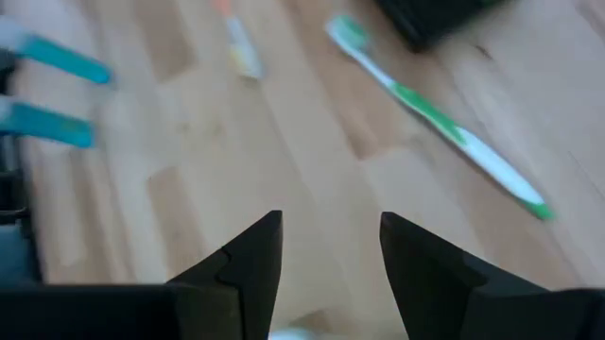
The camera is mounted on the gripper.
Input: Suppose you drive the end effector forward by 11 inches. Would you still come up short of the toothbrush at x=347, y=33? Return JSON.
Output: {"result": false}
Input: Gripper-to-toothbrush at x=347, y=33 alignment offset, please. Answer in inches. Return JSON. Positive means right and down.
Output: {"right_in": 0.8, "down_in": -2.8}
